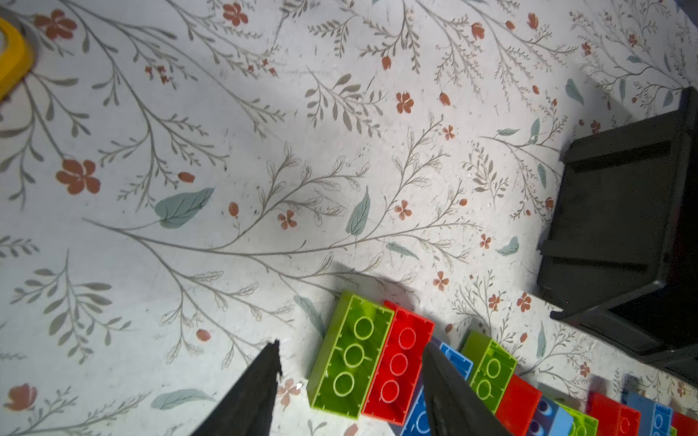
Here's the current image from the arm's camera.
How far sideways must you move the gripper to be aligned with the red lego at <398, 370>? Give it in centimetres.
right 3.2cm
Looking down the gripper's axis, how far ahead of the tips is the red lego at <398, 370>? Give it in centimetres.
3.7cm
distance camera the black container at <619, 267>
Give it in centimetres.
17.1cm
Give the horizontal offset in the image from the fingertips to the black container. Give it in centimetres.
right 18.9cm
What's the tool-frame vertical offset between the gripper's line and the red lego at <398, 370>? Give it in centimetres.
down 6.5cm
